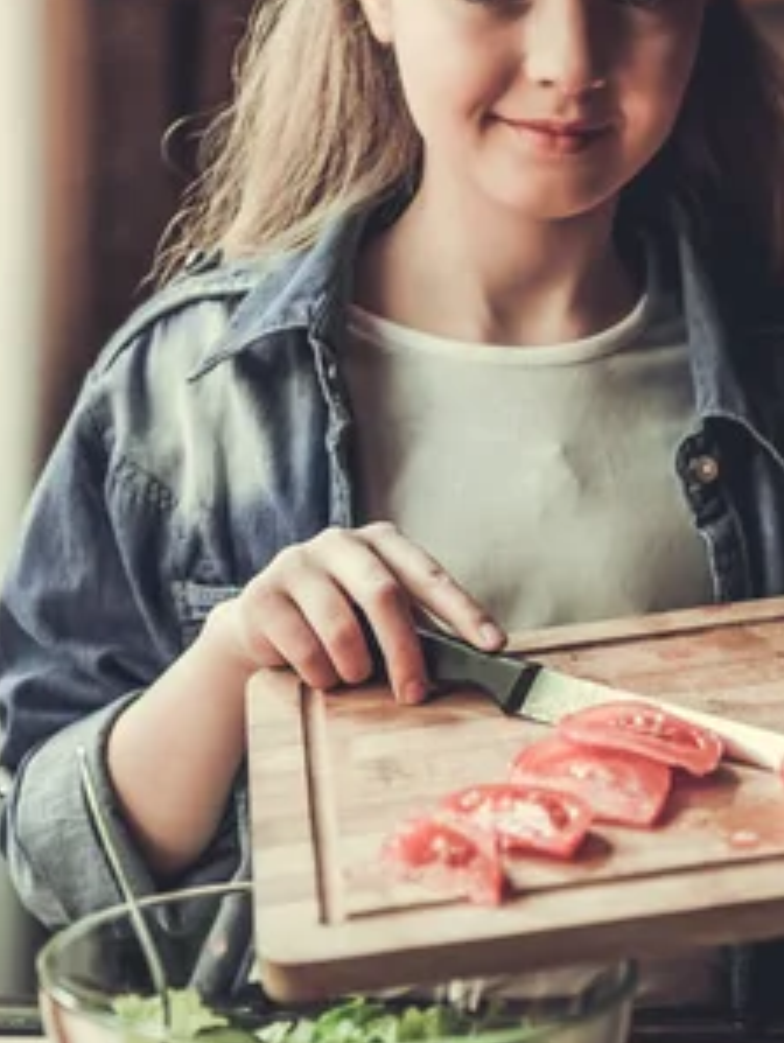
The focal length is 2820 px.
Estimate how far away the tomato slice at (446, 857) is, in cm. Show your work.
Opposite edges: (393, 840), (509, 887)
True size ≈ 4.9 cm
Apparent size = √((509 - 393)² + (887 - 840)²) = 125 px
Depth = focal length × true size / apparent size = 2820 × 4.9 / 125 = 110.5 cm
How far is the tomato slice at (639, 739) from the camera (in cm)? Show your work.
Opposite edges: (562, 718), (722, 762)
True size ≈ 7.0 cm
Apparent size = √((722 - 562)² + (762 - 718)²) = 166 px
Depth = focal length × true size / apparent size = 2820 × 7.0 / 166 = 118.9 cm
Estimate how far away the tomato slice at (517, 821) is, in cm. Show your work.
Opposite edges: (443, 803), (591, 830)
True size ≈ 6.0 cm
Apparent size = √((591 - 443)² + (830 - 803)²) = 150 px
Depth = focal length × true size / apparent size = 2820 × 6.0 / 150 = 112.8 cm
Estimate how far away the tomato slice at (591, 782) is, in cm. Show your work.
Opposite edges: (515, 758), (668, 806)
True size ≈ 6.6 cm
Apparent size = √((668 - 515)² + (806 - 758)²) = 160 px
Depth = focal length × true size / apparent size = 2820 × 6.6 / 160 = 116.3 cm
